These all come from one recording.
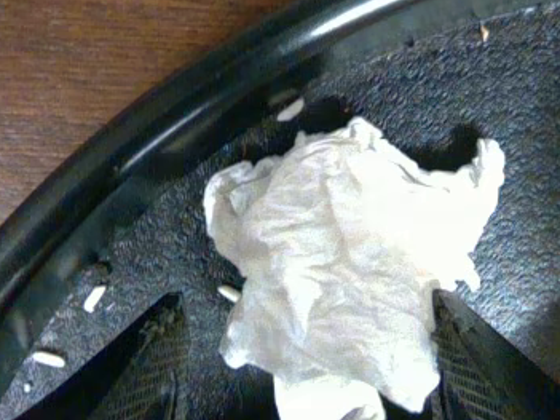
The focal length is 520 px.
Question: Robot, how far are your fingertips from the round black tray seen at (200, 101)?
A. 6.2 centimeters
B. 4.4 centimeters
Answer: B. 4.4 centimeters

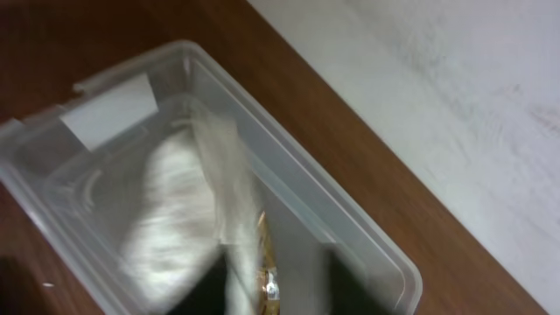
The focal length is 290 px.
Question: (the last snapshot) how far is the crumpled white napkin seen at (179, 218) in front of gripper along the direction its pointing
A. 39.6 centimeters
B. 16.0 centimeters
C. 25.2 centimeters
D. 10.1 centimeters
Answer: B. 16.0 centimeters

